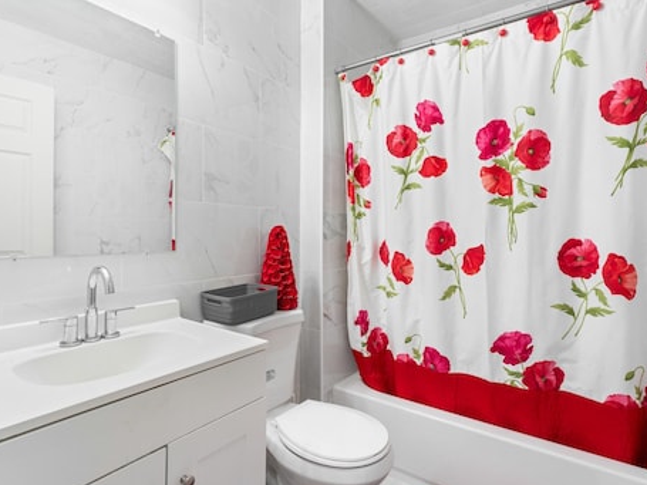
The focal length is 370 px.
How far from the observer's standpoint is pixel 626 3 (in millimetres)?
1241

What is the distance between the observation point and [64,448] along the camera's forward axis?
26.3 inches

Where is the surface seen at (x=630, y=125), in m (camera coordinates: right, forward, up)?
(1.03, 1.25, 0.39)

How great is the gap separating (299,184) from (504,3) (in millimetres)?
1521

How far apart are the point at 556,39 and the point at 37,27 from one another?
169 centimetres

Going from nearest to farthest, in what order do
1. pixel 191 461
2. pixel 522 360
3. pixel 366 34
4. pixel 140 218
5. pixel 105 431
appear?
pixel 105 431
pixel 191 461
pixel 140 218
pixel 522 360
pixel 366 34

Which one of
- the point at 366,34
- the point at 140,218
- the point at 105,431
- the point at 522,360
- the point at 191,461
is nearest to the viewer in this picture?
the point at 105,431

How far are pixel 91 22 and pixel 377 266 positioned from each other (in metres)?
1.44

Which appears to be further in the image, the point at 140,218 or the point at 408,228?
the point at 408,228

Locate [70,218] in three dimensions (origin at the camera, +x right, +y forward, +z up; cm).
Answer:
(-74, 109, 7)

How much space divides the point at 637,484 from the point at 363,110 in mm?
1773

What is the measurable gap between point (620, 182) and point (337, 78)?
1302 millimetres

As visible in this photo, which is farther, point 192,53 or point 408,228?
point 408,228

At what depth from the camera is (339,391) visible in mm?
1852

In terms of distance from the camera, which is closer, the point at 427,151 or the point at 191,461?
the point at 191,461

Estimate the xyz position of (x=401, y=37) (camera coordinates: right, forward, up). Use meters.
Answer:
(0.51, 2.40, 1.34)

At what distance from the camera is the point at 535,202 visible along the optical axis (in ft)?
4.66

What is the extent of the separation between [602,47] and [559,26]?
0.55 ft

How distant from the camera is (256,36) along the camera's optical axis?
5.44ft

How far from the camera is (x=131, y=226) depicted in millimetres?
1230

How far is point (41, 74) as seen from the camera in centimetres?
103

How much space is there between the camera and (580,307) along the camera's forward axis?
136 cm

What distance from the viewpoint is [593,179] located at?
4.31 ft
